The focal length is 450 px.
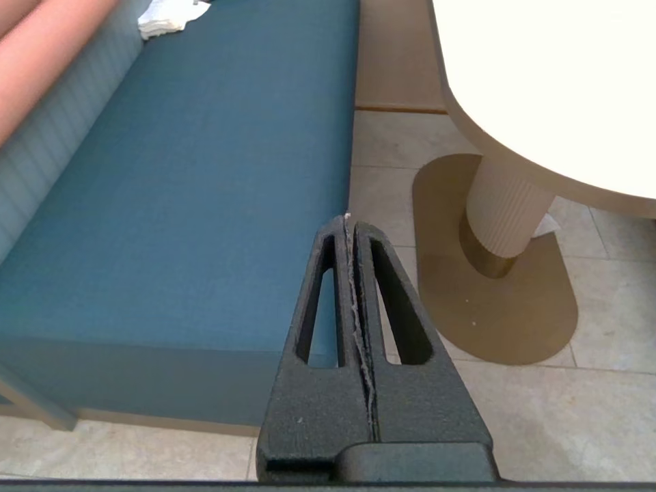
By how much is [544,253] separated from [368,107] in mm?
797

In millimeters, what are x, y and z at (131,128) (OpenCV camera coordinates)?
(-359, -215, 797)

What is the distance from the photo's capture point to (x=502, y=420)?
37.90 inches

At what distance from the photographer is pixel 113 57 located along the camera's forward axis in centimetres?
90.6

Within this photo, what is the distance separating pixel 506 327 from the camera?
1074 millimetres

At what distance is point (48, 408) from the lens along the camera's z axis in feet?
2.581

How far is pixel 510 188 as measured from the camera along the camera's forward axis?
95.5 cm

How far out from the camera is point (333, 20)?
1.031m

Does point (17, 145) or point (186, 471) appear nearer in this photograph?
point (17, 145)

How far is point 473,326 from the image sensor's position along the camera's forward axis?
107.2cm

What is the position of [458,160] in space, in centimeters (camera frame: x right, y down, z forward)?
(41.6, -27.2, 143.8)

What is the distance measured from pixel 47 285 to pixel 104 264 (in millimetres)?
78

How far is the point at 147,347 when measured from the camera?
53.6cm

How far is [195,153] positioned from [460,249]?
30.30 inches

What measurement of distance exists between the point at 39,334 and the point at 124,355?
10.5cm

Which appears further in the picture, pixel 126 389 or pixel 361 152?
pixel 361 152

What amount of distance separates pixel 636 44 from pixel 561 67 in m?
0.101

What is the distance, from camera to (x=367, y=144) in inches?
59.30

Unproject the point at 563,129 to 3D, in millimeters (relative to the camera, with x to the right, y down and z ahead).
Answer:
(199, -99, 386)

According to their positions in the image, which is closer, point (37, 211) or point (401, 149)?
point (37, 211)

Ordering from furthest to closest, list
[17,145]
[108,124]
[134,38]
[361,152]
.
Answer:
[361,152]
[134,38]
[108,124]
[17,145]

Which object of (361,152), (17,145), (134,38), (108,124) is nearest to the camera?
(17,145)

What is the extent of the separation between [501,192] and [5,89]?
89.5 cm
